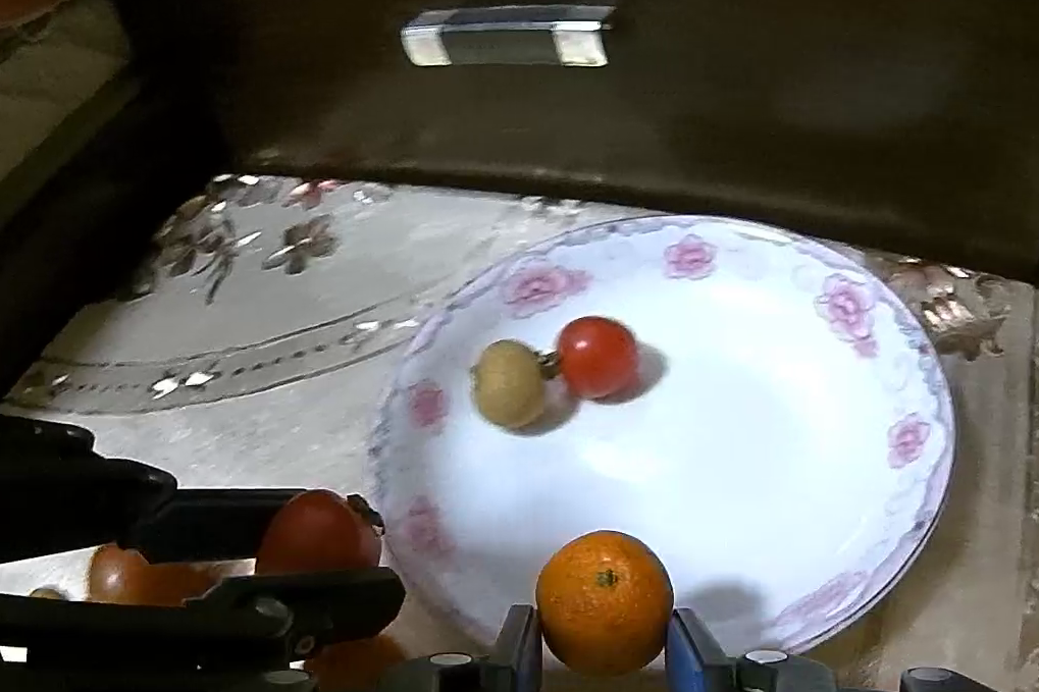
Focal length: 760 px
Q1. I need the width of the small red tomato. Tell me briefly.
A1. roughly 2.8 cm

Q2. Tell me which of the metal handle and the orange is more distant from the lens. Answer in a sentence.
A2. The metal handle sits farther back.

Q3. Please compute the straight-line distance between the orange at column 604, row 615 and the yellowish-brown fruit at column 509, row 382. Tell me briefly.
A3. Looks like 12.6 cm.

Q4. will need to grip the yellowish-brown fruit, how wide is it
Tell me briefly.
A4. 2.6 cm wide.

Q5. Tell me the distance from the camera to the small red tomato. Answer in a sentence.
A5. The depth is 25.1 cm.

